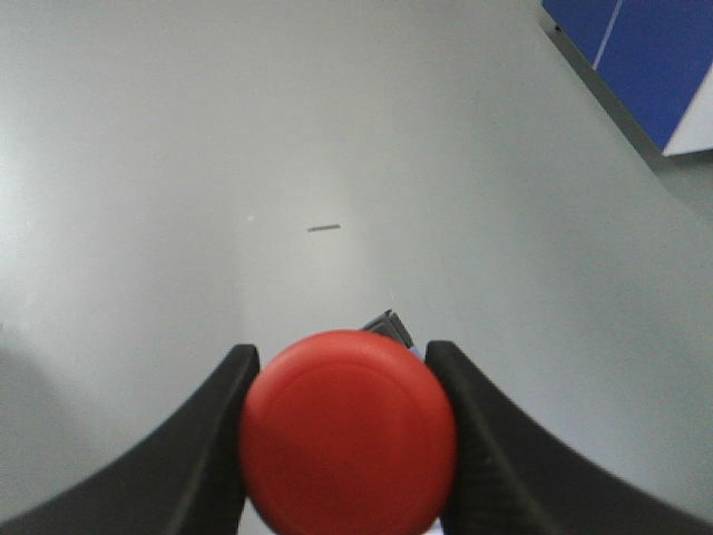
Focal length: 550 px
Which object, pixel [362, 116] or pixel [125, 215], has more distance to the camera?
Pixel [362, 116].
Of pixel [76, 149] and pixel [107, 290], is the latter farther from the camera?
No.
Which of these two is further from the camera: pixel [19, 294], pixel [253, 59]?
Pixel [253, 59].
What's the distance to pixel [291, 200] from the camera position? Round it. Don't use digits.
One hundred fifty centimetres.
Estimate how far pixel [253, 59] lies from pixel [19, 294] in the physical scene. Round it. Don't use digits.
One hundred five centimetres.
